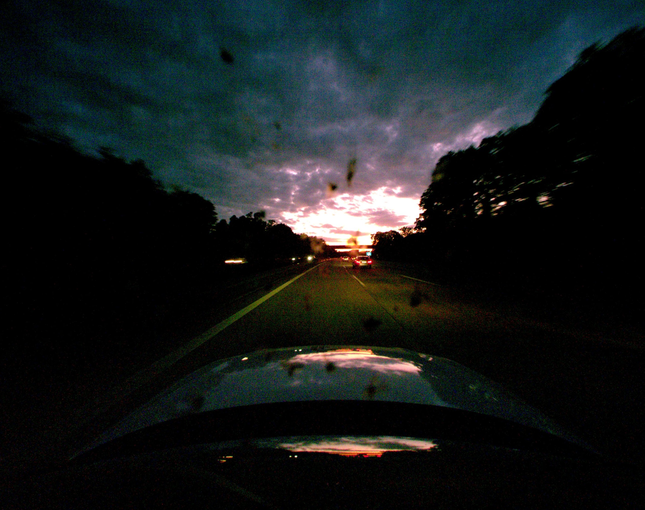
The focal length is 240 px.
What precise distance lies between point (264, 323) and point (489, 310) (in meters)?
5.73

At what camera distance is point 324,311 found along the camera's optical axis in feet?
21.3

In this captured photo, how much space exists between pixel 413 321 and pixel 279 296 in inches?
203

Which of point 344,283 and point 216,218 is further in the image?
point 216,218

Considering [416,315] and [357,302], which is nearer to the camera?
[416,315]

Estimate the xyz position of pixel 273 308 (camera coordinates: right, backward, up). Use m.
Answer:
(-1.54, -6.94, -1.55)

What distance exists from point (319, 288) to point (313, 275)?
24.5 ft

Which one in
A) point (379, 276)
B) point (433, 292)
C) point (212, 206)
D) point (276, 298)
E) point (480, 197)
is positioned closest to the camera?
point (276, 298)

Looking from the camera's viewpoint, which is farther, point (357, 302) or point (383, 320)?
point (357, 302)

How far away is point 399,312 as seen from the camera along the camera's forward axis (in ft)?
20.5

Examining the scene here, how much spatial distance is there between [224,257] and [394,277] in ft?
198

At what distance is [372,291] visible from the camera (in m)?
9.81

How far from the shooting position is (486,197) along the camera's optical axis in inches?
2034

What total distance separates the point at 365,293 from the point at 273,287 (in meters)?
4.43

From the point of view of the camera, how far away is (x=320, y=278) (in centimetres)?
1550

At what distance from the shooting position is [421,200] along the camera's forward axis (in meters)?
69.6

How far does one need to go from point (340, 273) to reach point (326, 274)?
1.30 meters

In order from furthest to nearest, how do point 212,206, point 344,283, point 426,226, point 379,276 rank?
point 426,226 → point 212,206 → point 379,276 → point 344,283

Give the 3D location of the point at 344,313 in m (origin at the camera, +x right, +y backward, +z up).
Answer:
(0.45, -6.16, -1.50)

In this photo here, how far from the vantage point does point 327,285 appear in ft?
39.0

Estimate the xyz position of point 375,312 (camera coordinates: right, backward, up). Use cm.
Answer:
(127, -631, -151)

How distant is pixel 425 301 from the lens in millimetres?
7623

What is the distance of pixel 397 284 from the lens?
12350mm
